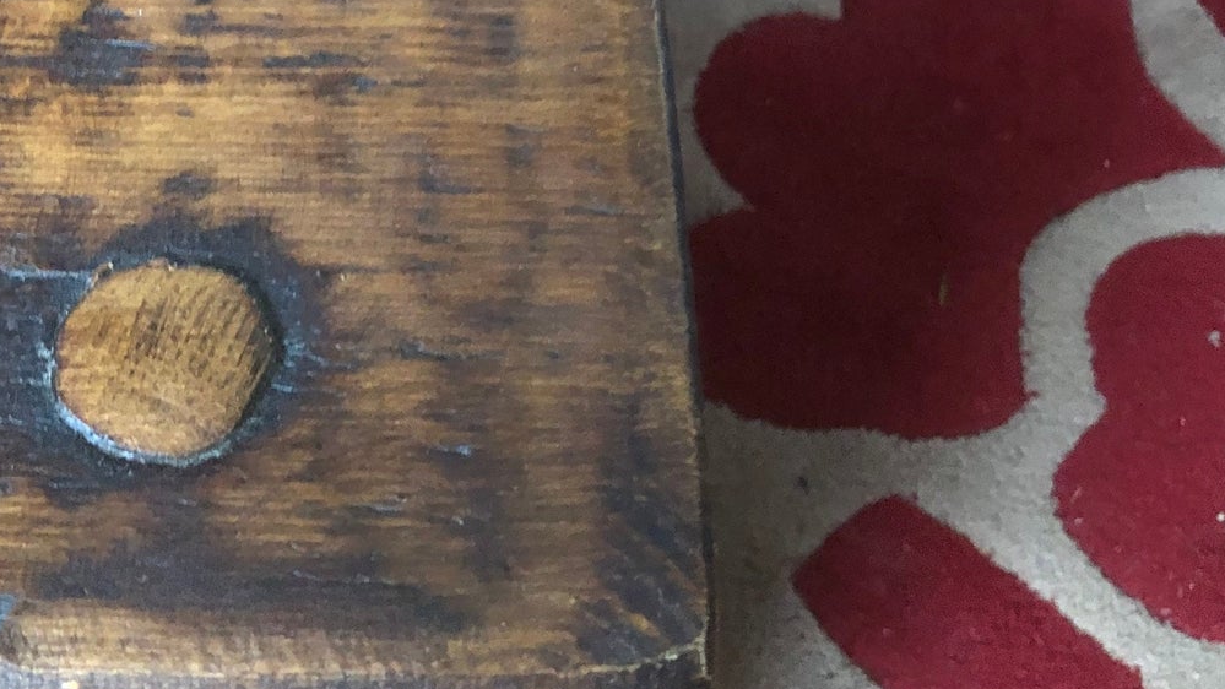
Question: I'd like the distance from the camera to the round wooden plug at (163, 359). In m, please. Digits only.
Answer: 0.364

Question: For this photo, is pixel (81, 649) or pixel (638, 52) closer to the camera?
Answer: pixel (81, 649)

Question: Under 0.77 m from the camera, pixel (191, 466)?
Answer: Yes.

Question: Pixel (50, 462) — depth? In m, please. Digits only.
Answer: 0.357

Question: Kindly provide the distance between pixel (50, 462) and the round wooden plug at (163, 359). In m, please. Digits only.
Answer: 0.020

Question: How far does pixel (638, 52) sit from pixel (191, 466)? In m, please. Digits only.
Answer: 0.091

